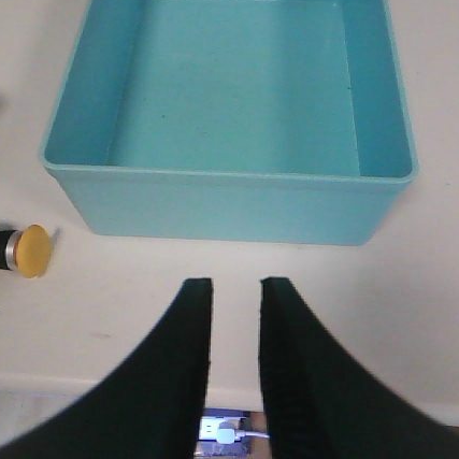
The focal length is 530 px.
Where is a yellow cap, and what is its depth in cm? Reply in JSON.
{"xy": [33, 246], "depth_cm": 37.7}
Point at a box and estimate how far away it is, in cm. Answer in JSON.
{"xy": [231, 106], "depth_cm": 48.4}
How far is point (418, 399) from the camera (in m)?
0.35
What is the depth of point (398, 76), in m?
0.37
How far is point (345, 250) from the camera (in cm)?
40.8
